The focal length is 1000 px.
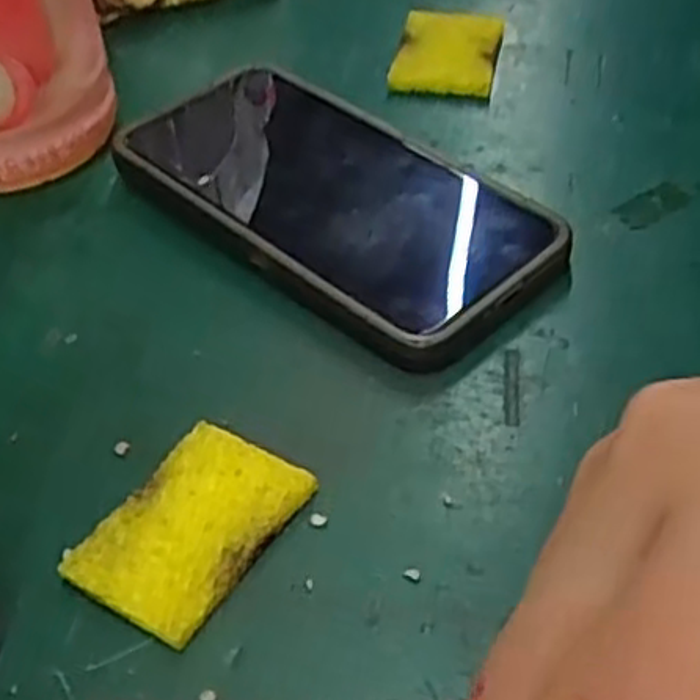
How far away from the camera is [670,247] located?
1.062 feet

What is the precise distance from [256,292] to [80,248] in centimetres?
6.9

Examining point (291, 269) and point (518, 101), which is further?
point (518, 101)

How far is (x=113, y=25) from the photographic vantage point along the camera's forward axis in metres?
0.444

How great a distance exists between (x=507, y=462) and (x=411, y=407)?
0.032 meters

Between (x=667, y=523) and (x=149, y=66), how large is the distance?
36.0 centimetres

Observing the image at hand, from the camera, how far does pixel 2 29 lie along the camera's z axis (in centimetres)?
32.7

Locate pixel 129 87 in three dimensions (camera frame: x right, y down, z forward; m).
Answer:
(-0.092, -0.110, 0.425)

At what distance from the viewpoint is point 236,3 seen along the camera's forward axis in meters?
0.449

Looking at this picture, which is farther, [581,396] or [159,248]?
[159,248]

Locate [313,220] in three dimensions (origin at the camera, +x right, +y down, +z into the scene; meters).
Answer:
(-0.012, -0.042, 0.328)

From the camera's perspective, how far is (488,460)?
26.8 cm

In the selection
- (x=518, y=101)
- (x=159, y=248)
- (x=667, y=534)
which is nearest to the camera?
(x=667, y=534)

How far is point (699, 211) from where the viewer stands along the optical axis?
0.337 metres

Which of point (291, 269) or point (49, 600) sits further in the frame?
point (291, 269)

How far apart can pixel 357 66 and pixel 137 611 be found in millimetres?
262

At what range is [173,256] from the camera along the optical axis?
33.9cm

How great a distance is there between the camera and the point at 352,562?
0.816 feet

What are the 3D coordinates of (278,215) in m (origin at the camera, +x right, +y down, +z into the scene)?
(-0.023, -0.044, 0.329)

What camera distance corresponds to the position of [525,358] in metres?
0.294

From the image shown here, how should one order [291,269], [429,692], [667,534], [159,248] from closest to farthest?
[667,534]
[429,692]
[291,269]
[159,248]

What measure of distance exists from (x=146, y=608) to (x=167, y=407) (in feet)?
0.225

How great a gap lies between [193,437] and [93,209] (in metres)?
0.124
